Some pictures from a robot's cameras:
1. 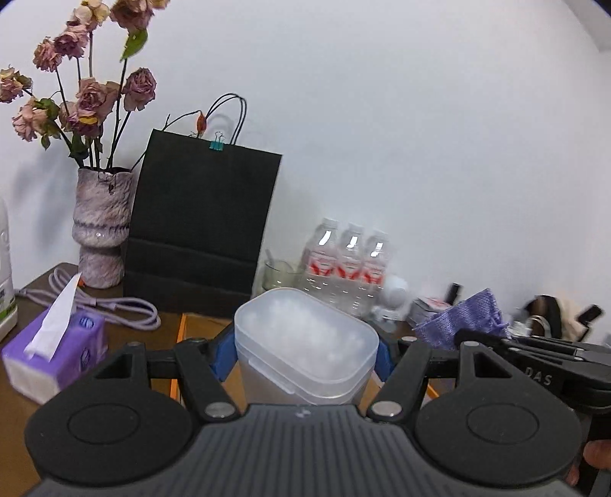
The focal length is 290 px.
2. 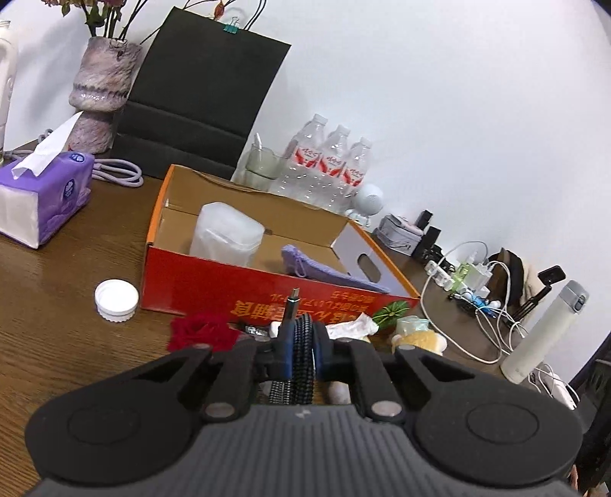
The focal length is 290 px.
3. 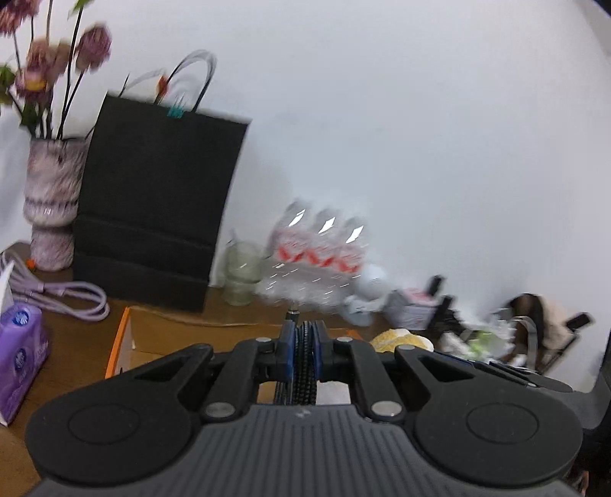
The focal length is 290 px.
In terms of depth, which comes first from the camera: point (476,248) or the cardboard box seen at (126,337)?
cardboard box seen at (126,337)
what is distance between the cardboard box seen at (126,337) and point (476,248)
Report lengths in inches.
34.0
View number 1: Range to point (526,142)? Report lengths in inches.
26.6
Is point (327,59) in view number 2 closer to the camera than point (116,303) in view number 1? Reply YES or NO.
NO
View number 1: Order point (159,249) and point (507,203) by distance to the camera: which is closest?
point (159,249)
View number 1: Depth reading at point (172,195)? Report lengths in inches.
18.3
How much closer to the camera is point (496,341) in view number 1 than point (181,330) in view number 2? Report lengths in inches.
1.4
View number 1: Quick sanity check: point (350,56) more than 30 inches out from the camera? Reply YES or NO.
NO
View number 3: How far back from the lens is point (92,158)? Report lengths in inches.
13.2
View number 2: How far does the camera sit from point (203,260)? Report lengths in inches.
8.8
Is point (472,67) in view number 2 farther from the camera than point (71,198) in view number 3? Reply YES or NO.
YES
